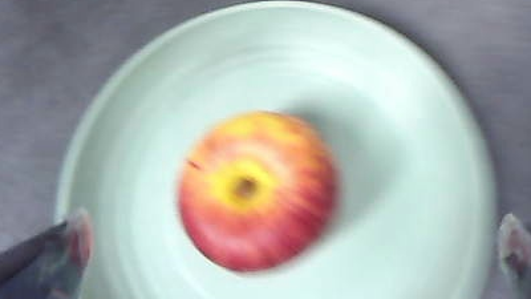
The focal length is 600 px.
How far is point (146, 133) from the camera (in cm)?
29.7
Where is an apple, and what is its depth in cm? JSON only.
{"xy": [258, 178], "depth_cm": 23.0}
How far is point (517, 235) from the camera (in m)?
0.126
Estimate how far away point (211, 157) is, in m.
0.235
